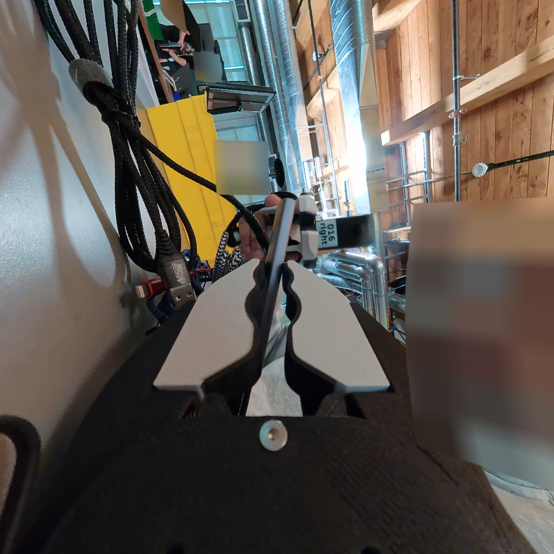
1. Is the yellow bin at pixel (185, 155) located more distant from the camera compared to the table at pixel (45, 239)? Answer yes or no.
Yes
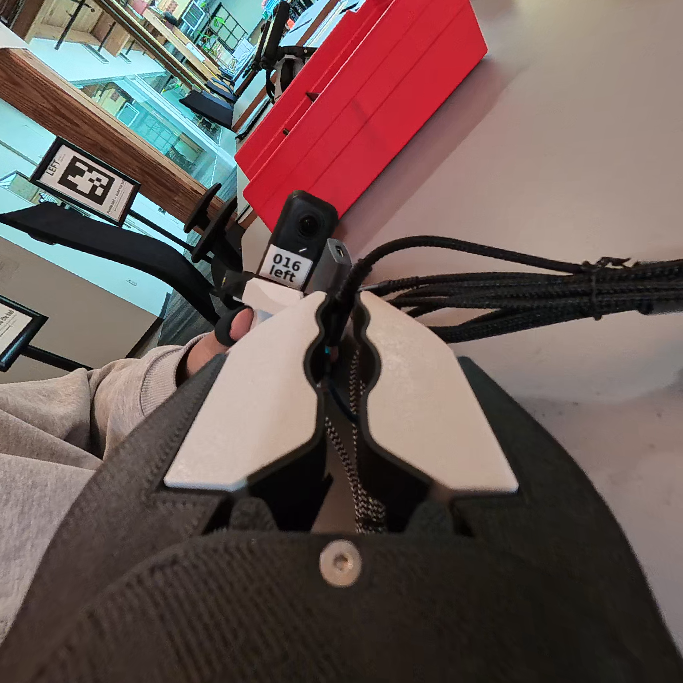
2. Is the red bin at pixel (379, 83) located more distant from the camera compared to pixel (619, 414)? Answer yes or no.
Yes
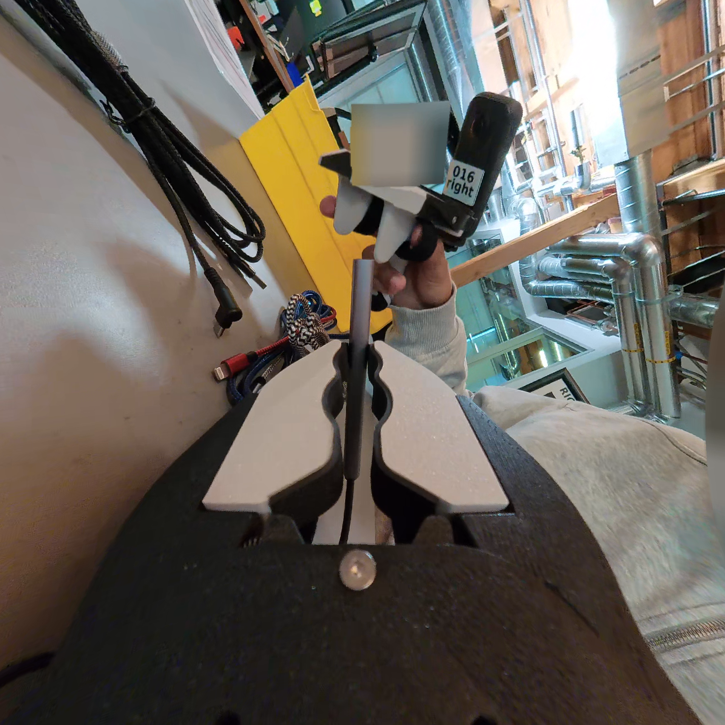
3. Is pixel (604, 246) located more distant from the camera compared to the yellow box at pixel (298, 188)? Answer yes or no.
Yes
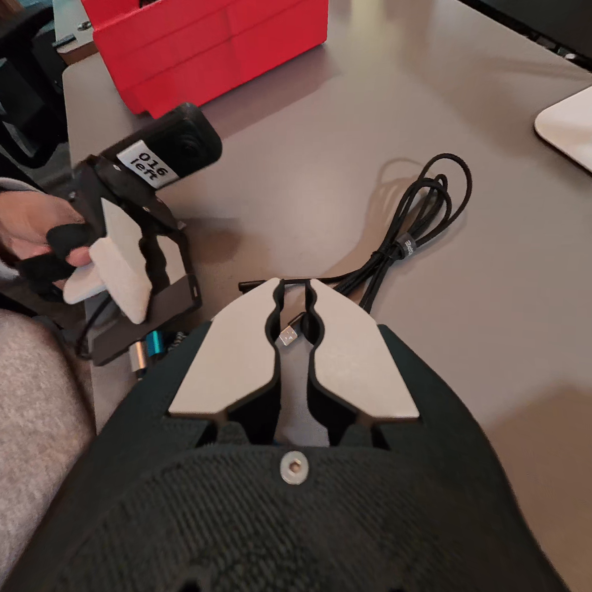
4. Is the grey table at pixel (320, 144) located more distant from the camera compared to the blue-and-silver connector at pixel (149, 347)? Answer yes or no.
Yes
